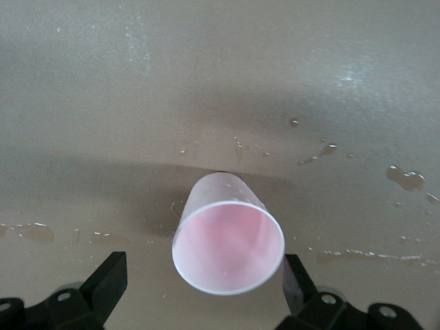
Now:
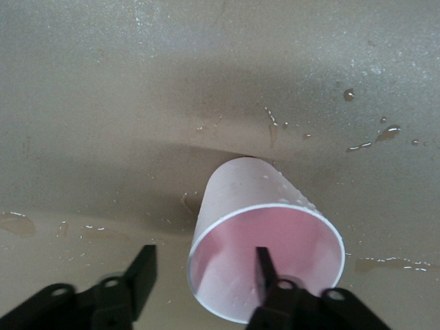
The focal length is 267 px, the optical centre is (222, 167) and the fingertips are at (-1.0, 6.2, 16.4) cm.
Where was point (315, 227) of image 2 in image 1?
[259, 220]
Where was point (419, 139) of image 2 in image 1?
[353, 153]
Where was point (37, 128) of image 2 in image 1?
[58, 155]
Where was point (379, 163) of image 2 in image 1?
[325, 173]
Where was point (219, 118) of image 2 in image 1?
[197, 143]
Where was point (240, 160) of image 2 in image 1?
[214, 174]
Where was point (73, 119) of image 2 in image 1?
[86, 148]
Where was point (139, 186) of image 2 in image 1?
[137, 198]
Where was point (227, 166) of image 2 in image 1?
[204, 179]
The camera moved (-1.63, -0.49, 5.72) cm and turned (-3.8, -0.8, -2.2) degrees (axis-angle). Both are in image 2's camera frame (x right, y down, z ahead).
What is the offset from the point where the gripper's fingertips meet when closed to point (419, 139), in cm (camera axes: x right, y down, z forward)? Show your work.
In image 1: (353, 153)
Lens distortion: small
Corrected for the turn = (353, 153) rotated by (3.8, 0.8, 2.2) degrees = (359, 140)
Parallax in x = 359 - 419 = -60 px
Pixels from centre = 359 - 222 = 137 px
Depth = (focal length * move right - pixels from centre * move ahead) / parallax = (267 * (-1.63) - 137 * 5.72) / (-60) = (-435.21 - 783.64) / (-60) = -1218.85 / (-60) = 20.3 cm
Right of the camera ≈ 15.2 cm
Down from the camera ≈ -2.2 cm
Offset = (right, down, depth) - fingertips = (15.2, -2.2, 20.3) - (-1.0, 6.2, 16.4) = (16.2, -8.4, 3.9) cm
Between the fingers? no
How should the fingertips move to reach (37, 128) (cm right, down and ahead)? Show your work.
In image 1: (58, 155)
Lens distortion: small
Corrected for the turn = (58, 155) rotated by (3.8, 0.8, 2.2) degrees = (63, 131)
Parallax in x = 63 - 37 = 26 px
Pixels from centre = 63 - 222 = -159 px
Depth = (focal length * move right - pixels from centre * move ahead) / parallax = (267 * (-1.63) - (-159) * 5.72) / 26 = (-435.21 - (-909.48)) / 26 = 474.27 / 26 = 18.2 cm
Right of the camera = (x - centre x) * depth / focal length = (37 - 222) * 18.2 / 267 = -12.6 cm
Down from the camera = (y - centre y) * depth / focal length = (128 - 167) * 18.2 / 267 = -2.7 cm
Offset = (right, down, depth) - fingertips = (-12.6, -2.7, 18.2) - (-1.0, 6.2, 16.4) = (-11.6, -8.9, 1.8) cm
Between the fingers? no
